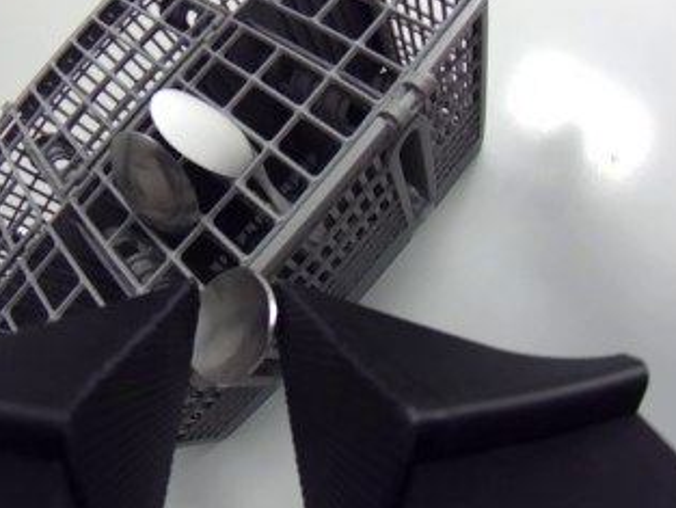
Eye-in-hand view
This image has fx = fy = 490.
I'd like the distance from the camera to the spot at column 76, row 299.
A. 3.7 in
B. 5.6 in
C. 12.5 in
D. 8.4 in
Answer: B.
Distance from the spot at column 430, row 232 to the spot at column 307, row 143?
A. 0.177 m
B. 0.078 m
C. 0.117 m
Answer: C.
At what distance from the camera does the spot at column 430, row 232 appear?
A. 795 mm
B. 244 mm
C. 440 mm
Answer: B.
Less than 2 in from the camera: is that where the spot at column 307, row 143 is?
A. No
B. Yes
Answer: A.
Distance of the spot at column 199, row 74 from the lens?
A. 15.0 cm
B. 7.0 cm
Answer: A.
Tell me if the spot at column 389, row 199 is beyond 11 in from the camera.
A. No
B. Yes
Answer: A.
